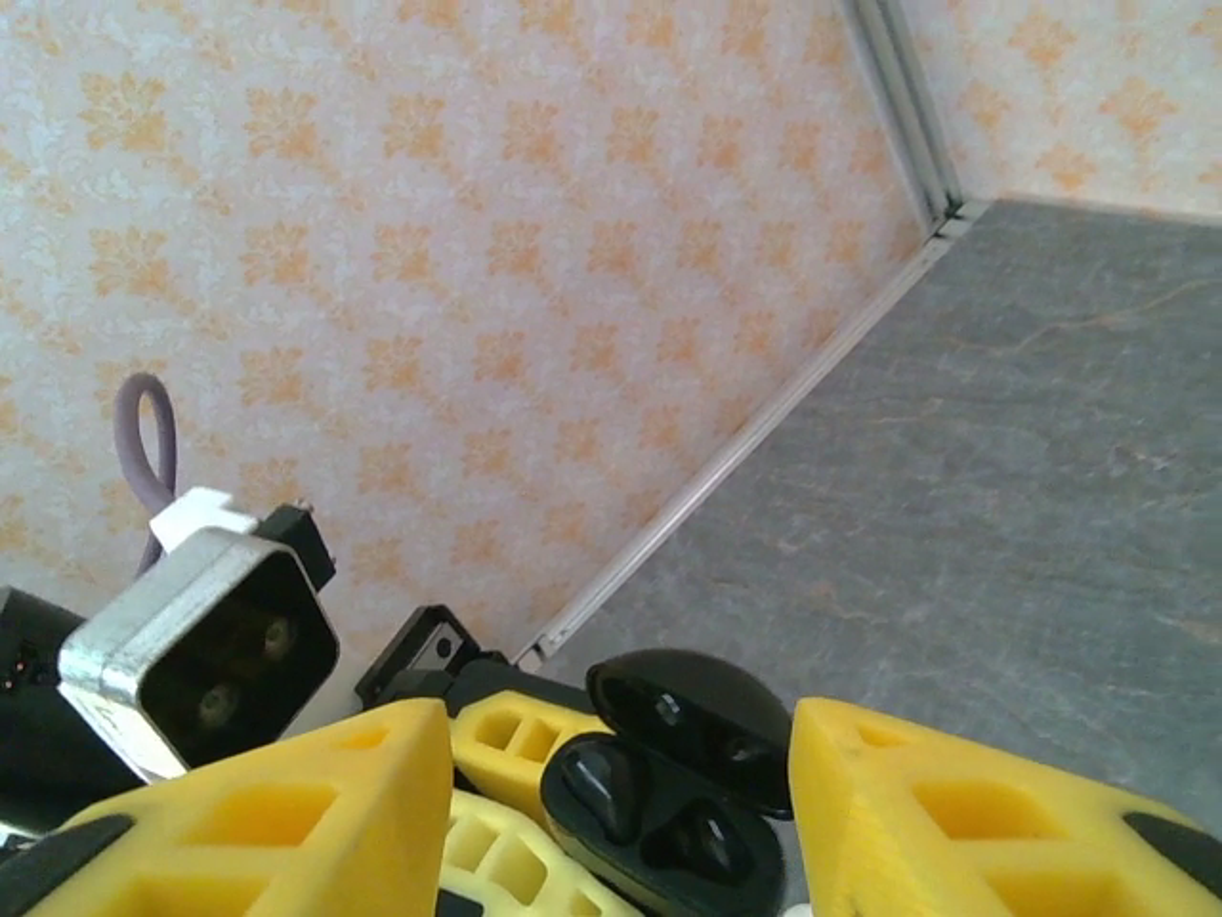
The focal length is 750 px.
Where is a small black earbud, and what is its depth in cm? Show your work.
Position in the image: (604, 774)
Edges: (581, 745), (641, 820)
Size in the image = √((641 - 581)² + (820 - 745)²) = 96 px
Actual size ≈ 1.7 cm
Depth = focal length · actual size / size in the image = 750 · 1.7 / 96 = 13.3 cm
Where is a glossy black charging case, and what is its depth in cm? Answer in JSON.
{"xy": [659, 803], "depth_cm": 13.5}
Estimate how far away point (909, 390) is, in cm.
67.2
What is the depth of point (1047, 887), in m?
0.058
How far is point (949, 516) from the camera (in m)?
0.572
